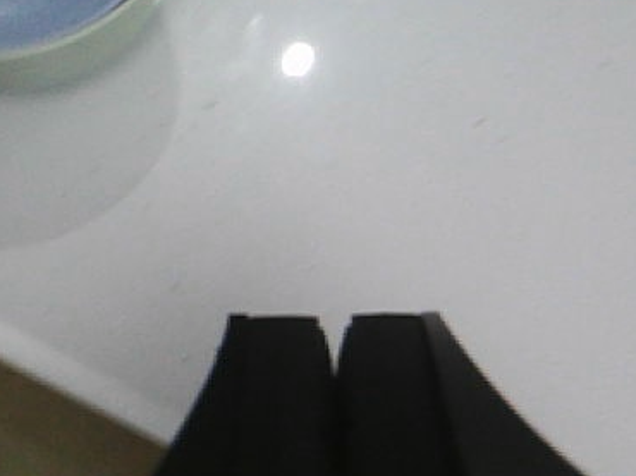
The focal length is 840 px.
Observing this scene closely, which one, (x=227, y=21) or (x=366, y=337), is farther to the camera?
(x=227, y=21)

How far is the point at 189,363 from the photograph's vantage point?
12.79 inches

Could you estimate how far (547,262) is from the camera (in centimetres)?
34.8

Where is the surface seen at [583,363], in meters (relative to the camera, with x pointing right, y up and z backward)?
(0.102, -0.048, -0.333)

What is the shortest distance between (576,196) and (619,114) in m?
0.048

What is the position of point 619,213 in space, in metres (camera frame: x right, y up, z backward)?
(0.127, 0.010, -0.357)

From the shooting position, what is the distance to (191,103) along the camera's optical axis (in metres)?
0.366

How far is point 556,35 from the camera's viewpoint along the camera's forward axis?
0.390 m

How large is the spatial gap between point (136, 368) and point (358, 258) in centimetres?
9.5

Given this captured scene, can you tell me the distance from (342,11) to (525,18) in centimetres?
8.7

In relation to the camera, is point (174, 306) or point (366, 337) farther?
point (174, 306)

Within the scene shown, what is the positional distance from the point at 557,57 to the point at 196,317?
202 millimetres

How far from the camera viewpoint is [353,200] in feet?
1.160

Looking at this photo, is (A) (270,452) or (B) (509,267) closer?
(A) (270,452)

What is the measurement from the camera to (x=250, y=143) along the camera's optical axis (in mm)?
361

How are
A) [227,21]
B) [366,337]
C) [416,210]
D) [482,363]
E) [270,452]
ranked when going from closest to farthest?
[270,452] → [366,337] → [482,363] → [416,210] → [227,21]

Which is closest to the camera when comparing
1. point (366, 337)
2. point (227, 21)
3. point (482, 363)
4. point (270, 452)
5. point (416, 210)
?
point (270, 452)

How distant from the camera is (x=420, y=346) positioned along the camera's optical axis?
0.108 m

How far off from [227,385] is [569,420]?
0.836 ft

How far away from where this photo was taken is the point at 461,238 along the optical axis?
0.350m

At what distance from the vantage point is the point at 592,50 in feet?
1.272

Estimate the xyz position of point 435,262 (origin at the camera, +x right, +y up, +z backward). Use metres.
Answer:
(0.048, -0.010, -0.346)

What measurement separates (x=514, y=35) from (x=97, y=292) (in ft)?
0.720
